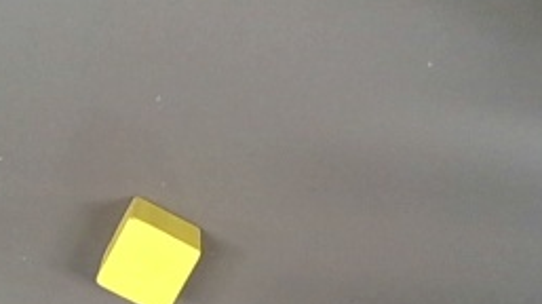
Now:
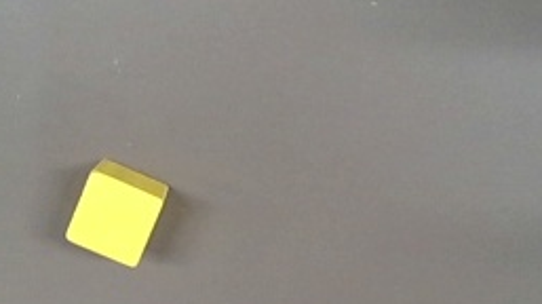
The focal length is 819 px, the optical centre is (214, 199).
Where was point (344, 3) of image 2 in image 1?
[398, 60]
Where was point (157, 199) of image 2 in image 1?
[193, 250]
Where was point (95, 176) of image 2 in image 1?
[131, 221]
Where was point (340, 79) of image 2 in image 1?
[385, 135]
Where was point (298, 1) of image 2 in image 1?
[352, 53]
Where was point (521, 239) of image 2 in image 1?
out of view
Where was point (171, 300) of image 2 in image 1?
out of view
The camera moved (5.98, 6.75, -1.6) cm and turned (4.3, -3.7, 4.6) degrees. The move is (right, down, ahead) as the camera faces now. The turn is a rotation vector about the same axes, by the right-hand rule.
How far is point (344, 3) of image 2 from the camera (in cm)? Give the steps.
Match in image 1: (398, 60)
Lens distortion: small
With the camera's turn undone = (398, 60) rotated by (-4.3, 3.7, -4.6) degrees = (443, 104)
Parallax in y = 104 - 3 = 101 px
Pixels from centre = 104 - 199 = -95 px
Depth = (focal length · move down - pixels from centre · move ahead) / parallax = (819 · 6.75 - (-95) · (-1.6)) / 101 = (5528.25 - 152) / 101 = 5376.25 / 101 = 53.2 cm
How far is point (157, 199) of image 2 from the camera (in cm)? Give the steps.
Match in image 1: (193, 250)
Lens distortion: small
With the camera's turn undone = (193, 250) rotated by (-4.3, 3.7, -4.6) degrees = (253, 312)
Parallax in y = 312 - 199 = 113 px
Pixels from centre = 312 - 199 = 113 px
Depth = (focal length · move down - pixels from centre · move ahead) / parallax = (819 · 6.75 - 113 · (-1.6)) / 113 = (5528.25 - (-180.8)) / 113 = 5709.05 / 113 = 50.5 cm
